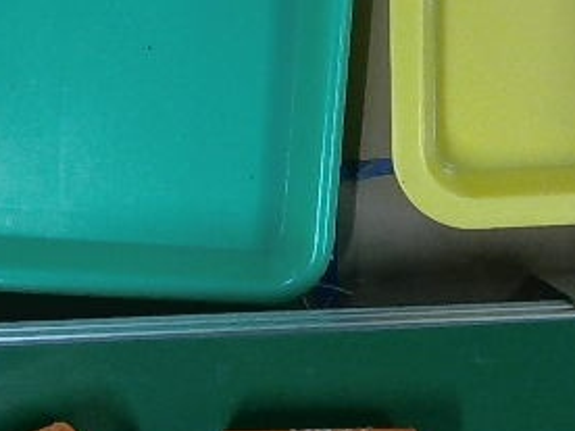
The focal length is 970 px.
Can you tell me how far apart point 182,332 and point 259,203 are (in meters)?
0.085

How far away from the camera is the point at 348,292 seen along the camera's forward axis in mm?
464

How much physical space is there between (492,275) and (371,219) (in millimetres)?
65

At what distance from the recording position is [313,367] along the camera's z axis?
1.306 ft

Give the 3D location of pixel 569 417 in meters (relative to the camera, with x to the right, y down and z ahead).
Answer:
(0.118, 0.085, 0.405)

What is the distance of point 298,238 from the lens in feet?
1.442

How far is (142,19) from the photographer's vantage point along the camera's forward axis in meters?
0.434

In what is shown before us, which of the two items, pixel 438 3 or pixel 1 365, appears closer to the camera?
pixel 1 365

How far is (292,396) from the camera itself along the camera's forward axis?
15.74 inches

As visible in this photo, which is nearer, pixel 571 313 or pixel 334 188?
pixel 571 313

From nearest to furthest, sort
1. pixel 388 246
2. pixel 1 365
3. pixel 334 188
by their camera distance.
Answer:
pixel 1 365 < pixel 334 188 < pixel 388 246

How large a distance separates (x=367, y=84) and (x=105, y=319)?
159 millimetres

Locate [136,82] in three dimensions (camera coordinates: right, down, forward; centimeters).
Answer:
(-6.8, -6.0, 43.9)

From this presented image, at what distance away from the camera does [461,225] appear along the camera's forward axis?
0.429 m

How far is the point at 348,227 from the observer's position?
0.458 metres

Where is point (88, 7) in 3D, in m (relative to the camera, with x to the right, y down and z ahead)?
(-0.089, -0.093, 0.432)

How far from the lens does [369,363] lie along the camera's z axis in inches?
15.69

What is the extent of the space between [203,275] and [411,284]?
0.335 feet

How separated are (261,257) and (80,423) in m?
0.111

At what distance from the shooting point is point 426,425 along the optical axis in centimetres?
40.4

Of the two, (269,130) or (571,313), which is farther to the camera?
(269,130)

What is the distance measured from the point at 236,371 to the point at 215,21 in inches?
6.17

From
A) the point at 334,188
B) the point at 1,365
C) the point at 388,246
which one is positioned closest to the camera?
the point at 1,365
